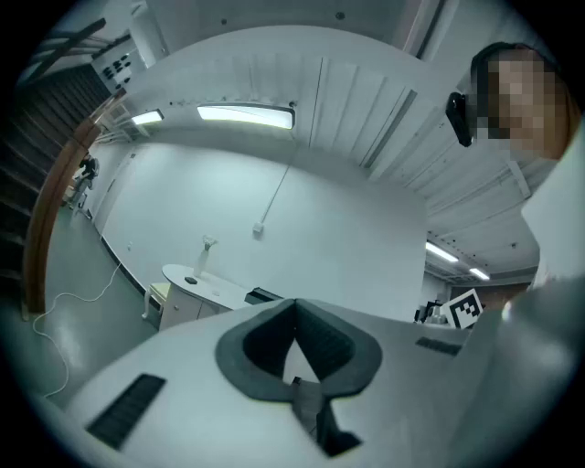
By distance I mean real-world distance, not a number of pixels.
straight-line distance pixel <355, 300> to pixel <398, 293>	534 mm
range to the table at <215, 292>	785 mm
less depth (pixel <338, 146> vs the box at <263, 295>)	the box at <263, 295>
